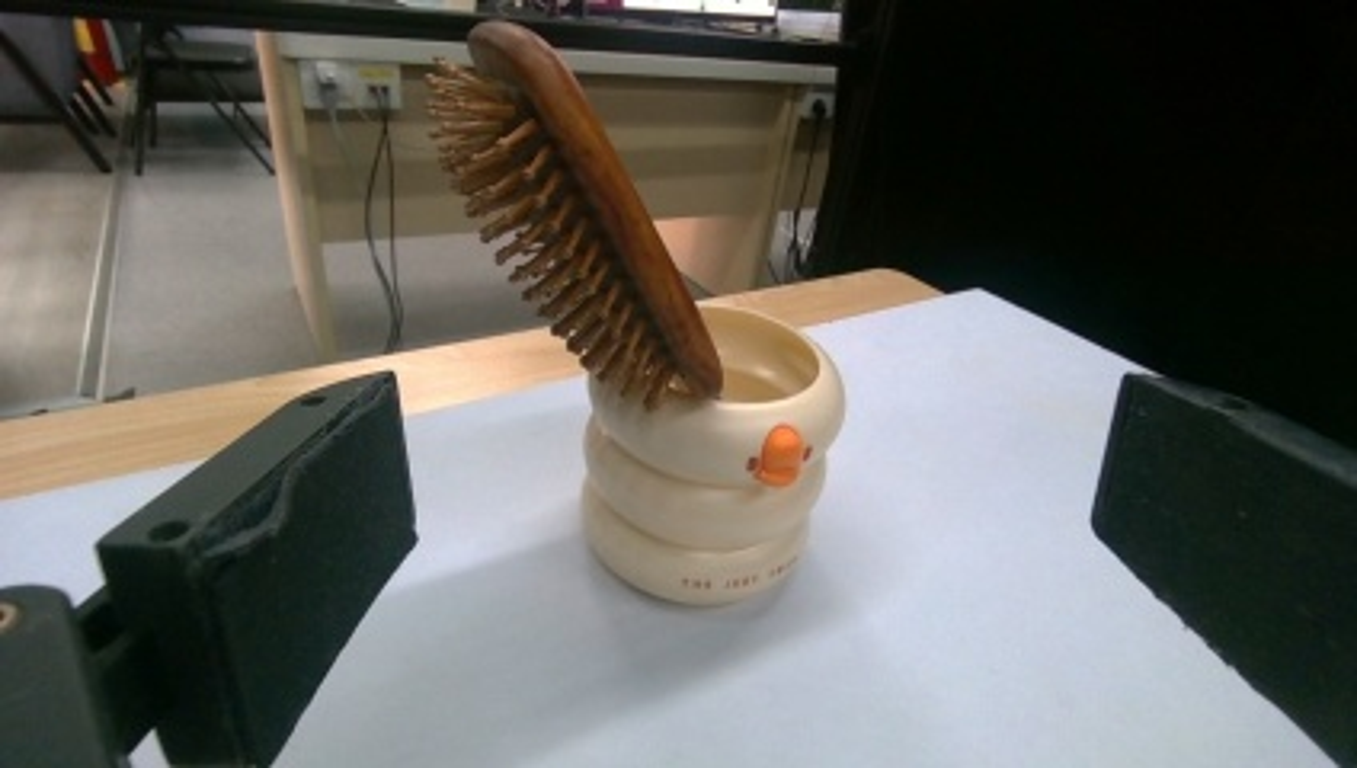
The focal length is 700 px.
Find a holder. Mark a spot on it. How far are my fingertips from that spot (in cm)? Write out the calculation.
Where the fingertips would meet: pixel (740, 396), depth ~ 11.2 cm
Holder: pixel (715, 465), depth ~ 24.7 cm
Forward = object depth - fingertip depth = 24.7 - 11.2 = 13.5 cm
Right of the fingertips ~ 0.3 cm
Down from the fingertips ~ 2.7 cm
Total distance = sqrt(forward**2 + right**2 + down**2) = sqrt(13.5**2 + 0.3**2 + 2.7**2) = 13.8 cm
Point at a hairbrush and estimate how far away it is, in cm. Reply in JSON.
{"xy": [574, 200], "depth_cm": 18.8}
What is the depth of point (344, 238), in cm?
143.4
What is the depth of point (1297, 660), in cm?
6.9
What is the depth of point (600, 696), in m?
0.253
